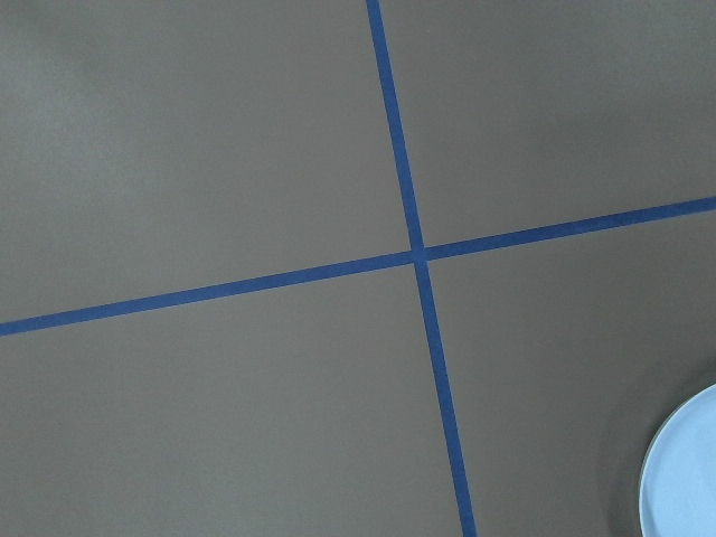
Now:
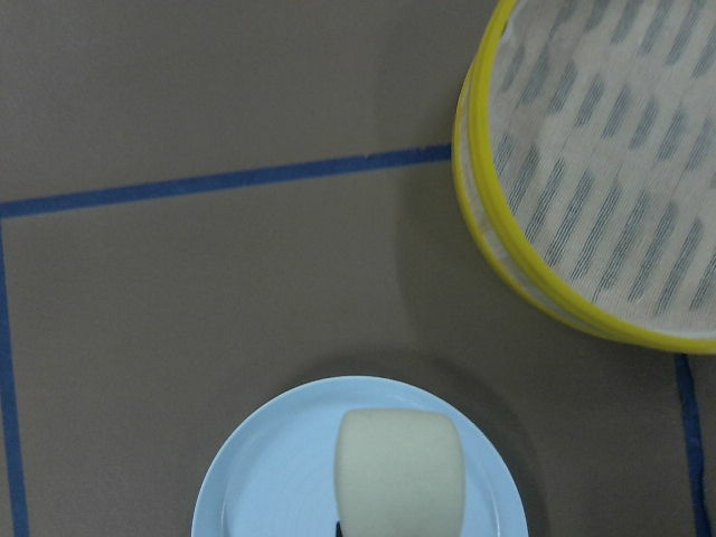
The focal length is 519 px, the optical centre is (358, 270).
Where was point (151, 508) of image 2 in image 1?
[590, 507]
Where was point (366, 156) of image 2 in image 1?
out of view
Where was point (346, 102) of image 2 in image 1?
out of view
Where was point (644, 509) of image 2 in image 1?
out of view
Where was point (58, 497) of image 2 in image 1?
[513, 502]
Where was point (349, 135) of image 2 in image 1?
out of view
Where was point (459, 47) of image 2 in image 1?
out of view
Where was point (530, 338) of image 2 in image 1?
out of view
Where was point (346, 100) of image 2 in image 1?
out of view
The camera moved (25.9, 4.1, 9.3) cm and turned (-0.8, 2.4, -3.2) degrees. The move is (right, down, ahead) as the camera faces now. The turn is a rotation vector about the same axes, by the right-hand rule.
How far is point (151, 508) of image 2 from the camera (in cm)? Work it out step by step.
In image 1: (590, 507)
Lens distortion: small
Without the rotation = (590, 507) rotated by (0.8, -2.4, 3.2) degrees = (550, 506)
Parallax in x = 550 - 151 = 399 px
Pixels from centre = 550 - 358 = 192 px
Depth = (focal length * move right - pixels from centre * move ahead) / parallax = (519 * 25.9 - 192 * 9.3) / 399 = (13442.1 - 1785.6) / 399 = 11656.5 / 399 = 29.2 cm
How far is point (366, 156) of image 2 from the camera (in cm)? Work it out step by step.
In image 1: out of view, so can't triangulate
Depth by eye: about 29.8 cm
